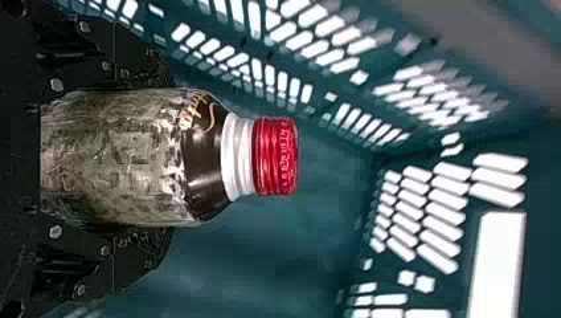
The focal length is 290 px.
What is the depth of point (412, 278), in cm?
27.1
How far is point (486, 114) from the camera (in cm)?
22.9
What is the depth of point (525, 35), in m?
0.156
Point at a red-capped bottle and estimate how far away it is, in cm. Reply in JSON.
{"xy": [152, 157], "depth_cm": 12.6}
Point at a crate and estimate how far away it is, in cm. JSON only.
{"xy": [400, 239], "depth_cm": 30.2}
